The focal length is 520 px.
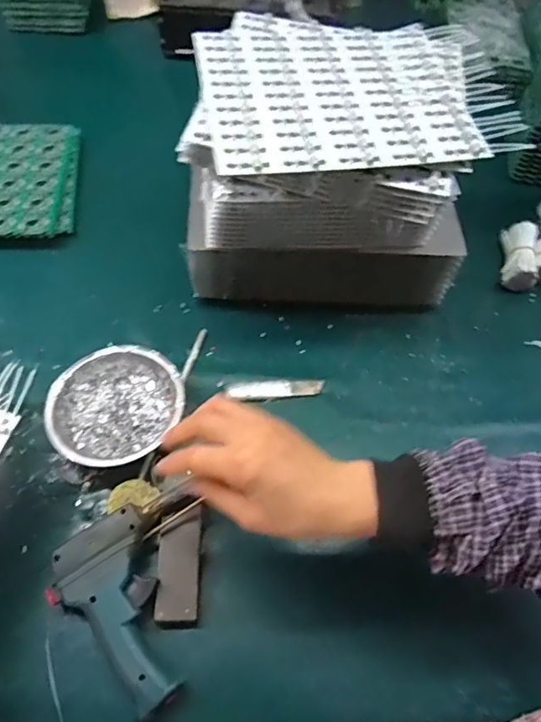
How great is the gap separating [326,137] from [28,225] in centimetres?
38.1

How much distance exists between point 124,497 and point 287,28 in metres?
0.493

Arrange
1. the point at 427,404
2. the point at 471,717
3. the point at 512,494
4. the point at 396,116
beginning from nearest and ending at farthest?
1. the point at 512,494
2. the point at 471,717
3. the point at 396,116
4. the point at 427,404

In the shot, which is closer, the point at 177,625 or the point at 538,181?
the point at 177,625

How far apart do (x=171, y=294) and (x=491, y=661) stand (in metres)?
0.489

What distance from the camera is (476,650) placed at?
0.433 meters

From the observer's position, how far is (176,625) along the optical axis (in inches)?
16.59

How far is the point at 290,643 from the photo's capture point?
441 mm

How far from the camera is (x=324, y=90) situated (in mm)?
487

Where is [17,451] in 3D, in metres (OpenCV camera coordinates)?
(-0.246, 0.089, 0.502)

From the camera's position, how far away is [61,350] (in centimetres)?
57.2

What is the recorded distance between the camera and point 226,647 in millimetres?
429

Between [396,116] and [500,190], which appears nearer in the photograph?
[396,116]

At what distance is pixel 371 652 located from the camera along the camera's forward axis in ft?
1.440

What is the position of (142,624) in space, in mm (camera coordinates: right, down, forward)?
(-106, 218, 418)

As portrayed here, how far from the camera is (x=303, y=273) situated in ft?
1.943

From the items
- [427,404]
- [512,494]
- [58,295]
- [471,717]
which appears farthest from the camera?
[58,295]

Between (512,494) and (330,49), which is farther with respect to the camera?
(330,49)

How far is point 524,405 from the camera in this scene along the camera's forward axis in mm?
562

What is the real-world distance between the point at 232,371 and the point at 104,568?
238mm

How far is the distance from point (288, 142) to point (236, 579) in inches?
15.01

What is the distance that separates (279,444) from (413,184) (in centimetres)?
25.4

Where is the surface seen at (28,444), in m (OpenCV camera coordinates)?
(-0.242, 0.083, 0.516)
